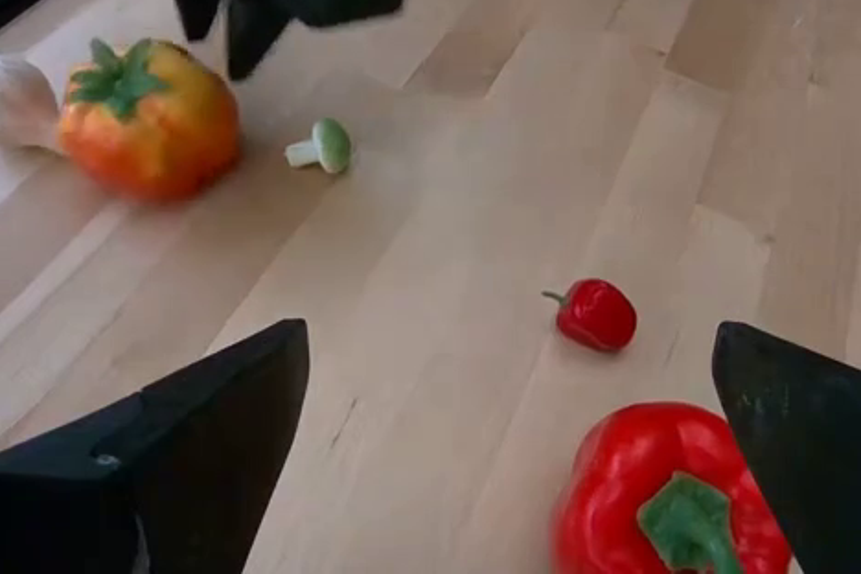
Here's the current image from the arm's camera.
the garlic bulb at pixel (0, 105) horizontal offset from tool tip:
left 9.3 in
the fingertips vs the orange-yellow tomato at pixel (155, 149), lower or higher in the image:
lower
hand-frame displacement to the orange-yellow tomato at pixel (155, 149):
left 6.2 in, up 0.1 in, forward 7.5 in
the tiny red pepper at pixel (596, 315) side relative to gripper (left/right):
right
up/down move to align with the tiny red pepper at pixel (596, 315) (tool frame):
down 2.7 in
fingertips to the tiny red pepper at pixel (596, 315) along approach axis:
6.0 in
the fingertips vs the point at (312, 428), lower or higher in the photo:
higher
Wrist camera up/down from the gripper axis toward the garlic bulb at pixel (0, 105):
up
